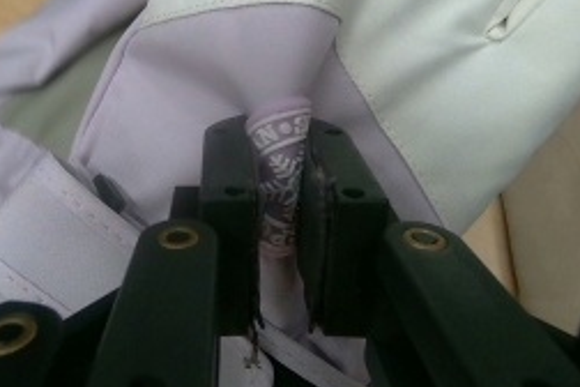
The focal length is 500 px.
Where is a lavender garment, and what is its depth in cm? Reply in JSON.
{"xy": [279, 120], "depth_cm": 9.7}
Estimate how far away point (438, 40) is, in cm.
11.4
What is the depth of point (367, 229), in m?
0.077
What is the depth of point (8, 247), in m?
0.092
